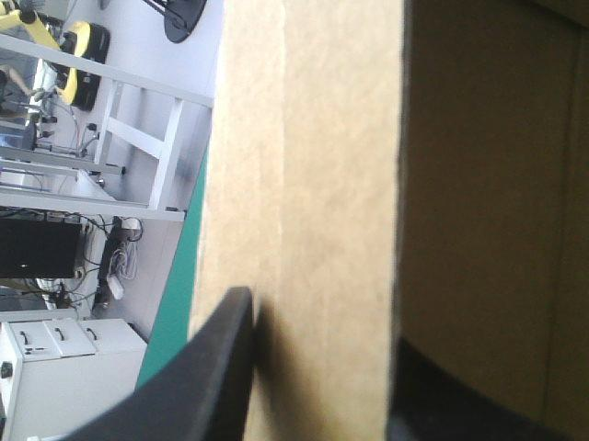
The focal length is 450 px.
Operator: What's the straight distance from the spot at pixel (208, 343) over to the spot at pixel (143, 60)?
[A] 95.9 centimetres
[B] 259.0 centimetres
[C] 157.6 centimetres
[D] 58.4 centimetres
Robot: [B] 259.0 centimetres
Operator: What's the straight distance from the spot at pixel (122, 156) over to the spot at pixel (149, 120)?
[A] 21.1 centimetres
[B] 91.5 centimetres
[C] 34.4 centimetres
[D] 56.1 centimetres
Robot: [C] 34.4 centimetres
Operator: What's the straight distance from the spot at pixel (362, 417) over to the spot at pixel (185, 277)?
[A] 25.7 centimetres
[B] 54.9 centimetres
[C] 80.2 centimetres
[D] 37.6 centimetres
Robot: [D] 37.6 centimetres
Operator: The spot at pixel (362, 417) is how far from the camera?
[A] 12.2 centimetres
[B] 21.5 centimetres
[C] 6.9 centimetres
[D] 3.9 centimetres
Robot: [C] 6.9 centimetres
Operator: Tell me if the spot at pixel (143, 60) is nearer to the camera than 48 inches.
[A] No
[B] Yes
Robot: [A] No
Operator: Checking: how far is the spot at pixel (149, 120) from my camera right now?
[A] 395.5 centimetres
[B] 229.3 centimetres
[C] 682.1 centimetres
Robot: [B] 229.3 centimetres
